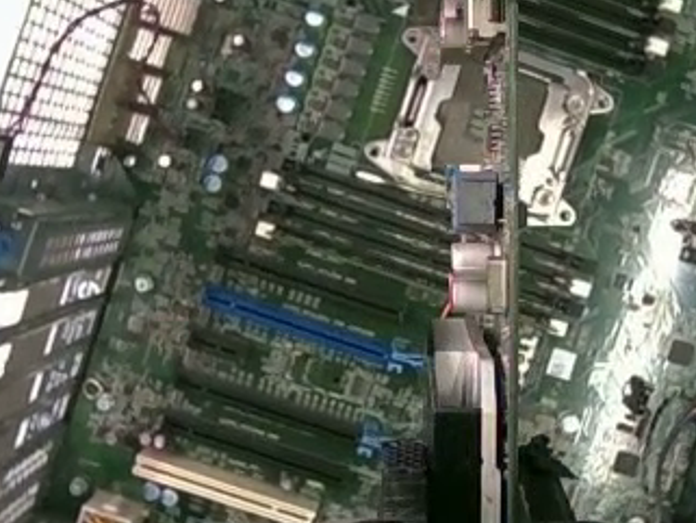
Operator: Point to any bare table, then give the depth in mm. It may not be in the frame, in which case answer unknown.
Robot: unknown
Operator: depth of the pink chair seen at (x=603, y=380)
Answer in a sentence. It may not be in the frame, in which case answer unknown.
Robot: unknown
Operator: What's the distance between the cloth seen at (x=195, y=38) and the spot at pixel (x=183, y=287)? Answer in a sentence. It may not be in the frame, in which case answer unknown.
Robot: unknown
